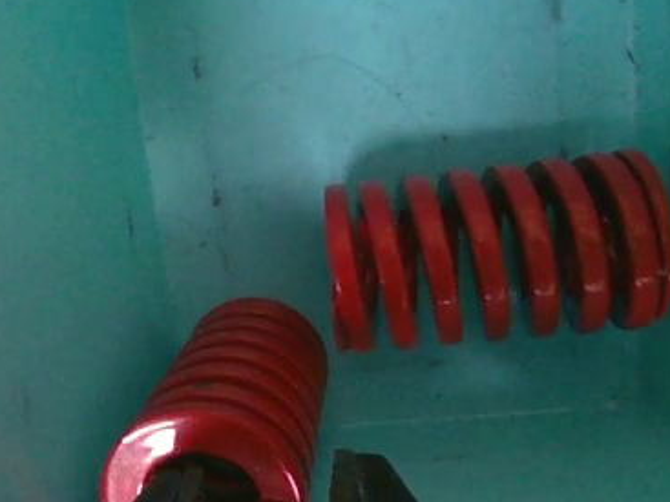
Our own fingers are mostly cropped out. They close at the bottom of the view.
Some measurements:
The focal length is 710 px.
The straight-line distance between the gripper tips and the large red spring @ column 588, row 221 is 6.3 centimetres.
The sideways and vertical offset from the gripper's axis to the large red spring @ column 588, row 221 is 4.9 centimetres right and 2.9 centimetres up.
